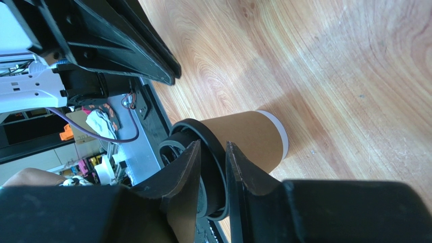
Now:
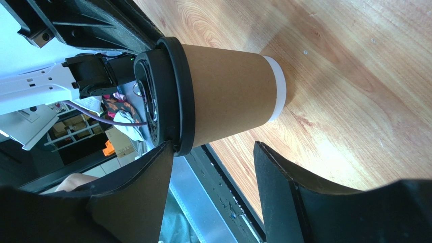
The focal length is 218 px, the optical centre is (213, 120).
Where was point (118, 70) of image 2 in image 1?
[111, 81]
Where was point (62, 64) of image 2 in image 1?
[53, 70]
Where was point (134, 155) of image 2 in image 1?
[95, 145]
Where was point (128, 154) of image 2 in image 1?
[87, 142]
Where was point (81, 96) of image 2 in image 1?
[68, 104]
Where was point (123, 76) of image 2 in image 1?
[115, 88]
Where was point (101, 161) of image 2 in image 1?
[56, 145]
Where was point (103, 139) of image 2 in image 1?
[61, 122]
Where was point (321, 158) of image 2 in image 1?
hidden
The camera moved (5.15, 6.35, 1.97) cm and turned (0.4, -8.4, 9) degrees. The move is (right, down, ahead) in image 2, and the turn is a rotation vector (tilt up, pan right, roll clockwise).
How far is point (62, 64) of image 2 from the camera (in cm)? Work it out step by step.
Same point in image 1: (53, 70)
Lens distortion: small
Corrected for the turn = (53, 70) rotated by (-0.4, 8.4, -9) degrees = (93, 97)
Parallax in y = 97 - 64 = 33 px
Pixels from centre = 97 - 120 = -23 px
Depth = (focal length * move down - pixels from centre * move ahead) / parallax = (218 * 6.35 - (-23) * 1.97) / 33 = (1384.3 - (-45.31)) / 33 = 1429.61 / 33 = 43.3 cm
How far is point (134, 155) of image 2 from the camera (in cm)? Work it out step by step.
Same point in image 1: (95, 145)
Lens distortion: small
Corrected for the turn = (95, 145) rotated by (-0.4, 8.4, -9) degrees = (138, 160)
Parallax in y = 160 - 155 = 5 px, too small to triangulate
Depth by eye ≈ 401.8 cm
